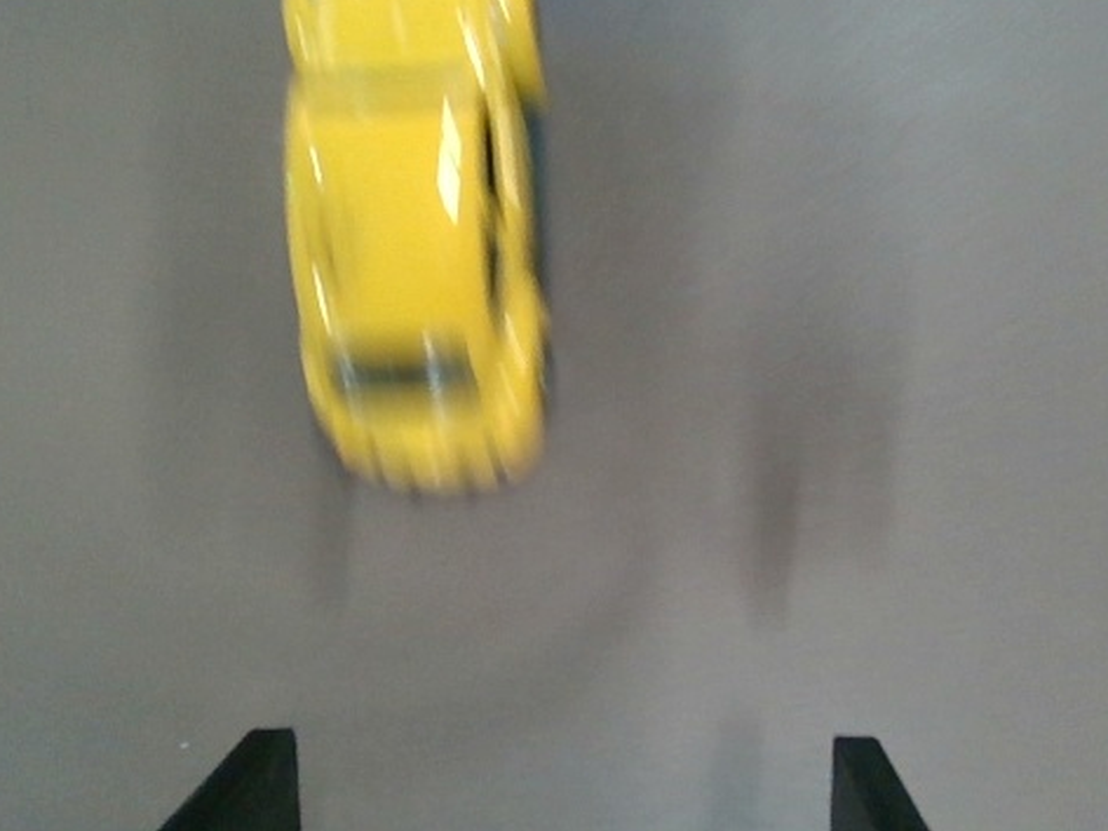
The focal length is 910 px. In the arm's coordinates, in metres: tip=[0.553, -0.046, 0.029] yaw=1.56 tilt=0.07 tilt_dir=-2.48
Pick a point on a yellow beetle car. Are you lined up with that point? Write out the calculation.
Yellow beetle car: at (416, 90)
Going straight down, the gripper lands at: (587, 695)
Gap right in the image ~ -0.023 m
Gap up in the image ~ 0.116 m
Image right, in the arm's axes = (cos(yaw), sin(yaw)) = (cos(1.56), sin(1.56)) = (0.011, 1.000)
Image up, in the arm's axes = (-sin(yaw), cos(yaw)) = (-1.000, 0.011)
Move = gap right * image right + gap up * image up = -0.023 * (0.011, 1.000) + 0.116 * (-1.000, 0.011) = (-0.116, -0.022) m
Target = tip + move = (0.553, -0.046) + (-0.116, -0.022) = (0.437, -0.068) m
Distance to move = sqrt((-0.116)**2 + (-0.022)**2) = 0.118 m
Lined up (within 0.02 m)? 0.118 >= 0.02, so no
